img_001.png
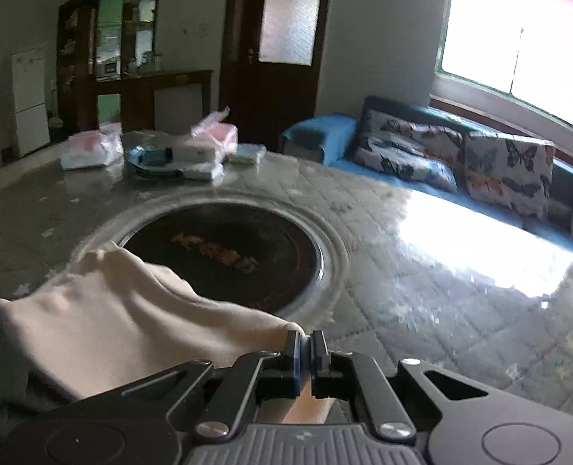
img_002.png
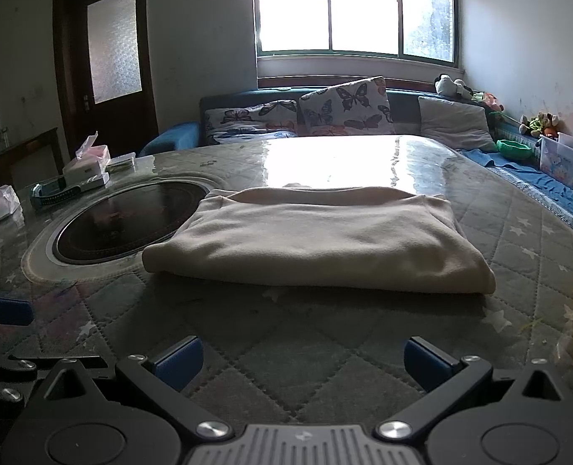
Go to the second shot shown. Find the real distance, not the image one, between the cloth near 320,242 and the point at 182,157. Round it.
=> around 19 in
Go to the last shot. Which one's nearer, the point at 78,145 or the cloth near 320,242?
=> the cloth near 320,242
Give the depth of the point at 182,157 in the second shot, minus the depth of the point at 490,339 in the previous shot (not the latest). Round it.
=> 15 in
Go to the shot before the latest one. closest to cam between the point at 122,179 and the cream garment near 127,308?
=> the cream garment near 127,308
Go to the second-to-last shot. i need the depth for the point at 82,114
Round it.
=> around 131 in
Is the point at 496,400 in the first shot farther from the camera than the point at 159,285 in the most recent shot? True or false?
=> false
